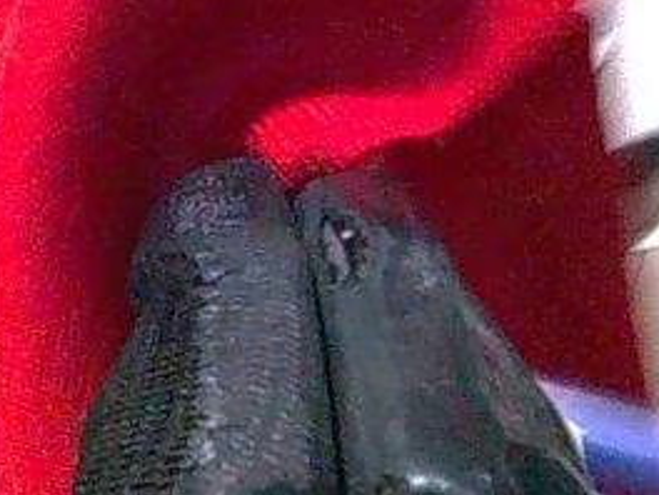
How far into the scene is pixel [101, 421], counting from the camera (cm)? 6.4 centimeters
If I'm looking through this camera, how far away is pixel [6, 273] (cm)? 8.7 centimeters
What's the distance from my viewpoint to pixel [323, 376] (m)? 0.068 meters
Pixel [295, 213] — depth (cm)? 8.5 centimeters
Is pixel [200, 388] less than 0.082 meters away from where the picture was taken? Yep
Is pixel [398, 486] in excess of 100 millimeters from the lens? Nope
